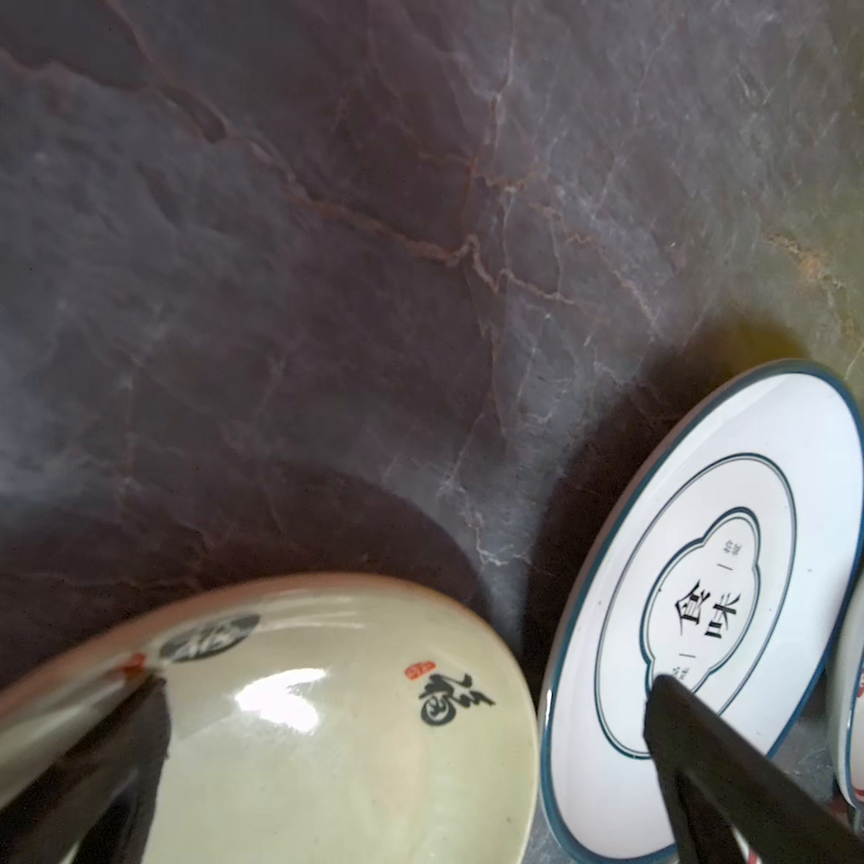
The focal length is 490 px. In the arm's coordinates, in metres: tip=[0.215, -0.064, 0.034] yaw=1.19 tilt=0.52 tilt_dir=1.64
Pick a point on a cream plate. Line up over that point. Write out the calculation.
Cream plate: at (352, 745)
Where the gripper would land: (363, 646)
Offset right in the picture ≈ -0.001 m
Offset up in the picture ≈ -0.033 m
Picture right, in the arm's axes = (cos(yaw), sin(yaw)) = (cos(1.19), sin(1.19)) = (0.372, 0.928)
Picture up, in the arm's axes = (-sin(yaw), cos(yaw)) = (-0.928, 0.372)
Move = offset right · picture right + offset up · picture up = -0.001 · (0.372, 0.928) + (-0.033) · (-0.928, 0.372) = (0.030, -0.013) m
New position = tip + move = (0.215, -0.064) + (0.030, -0.013) = (0.245, -0.077) m
Distance to move = √(0.030² + (-0.013)²) = 0.033 m
Lined up before the move (within 0.02 m)? 0.033 ≥ 0.02, so no
